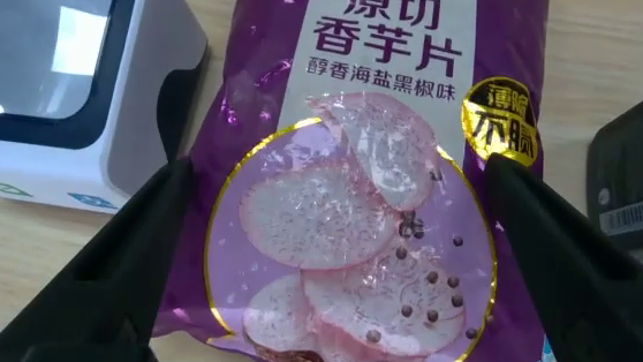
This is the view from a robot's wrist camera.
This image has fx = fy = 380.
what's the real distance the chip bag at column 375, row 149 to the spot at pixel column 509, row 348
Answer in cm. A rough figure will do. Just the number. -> 8
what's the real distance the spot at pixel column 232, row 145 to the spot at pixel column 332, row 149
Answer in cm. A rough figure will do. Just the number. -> 4
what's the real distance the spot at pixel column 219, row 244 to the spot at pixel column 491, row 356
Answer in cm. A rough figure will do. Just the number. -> 10
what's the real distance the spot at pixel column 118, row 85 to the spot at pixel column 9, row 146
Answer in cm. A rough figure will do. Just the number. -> 5
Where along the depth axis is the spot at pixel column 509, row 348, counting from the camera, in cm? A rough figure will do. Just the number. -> 12
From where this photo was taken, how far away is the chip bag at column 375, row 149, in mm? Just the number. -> 128
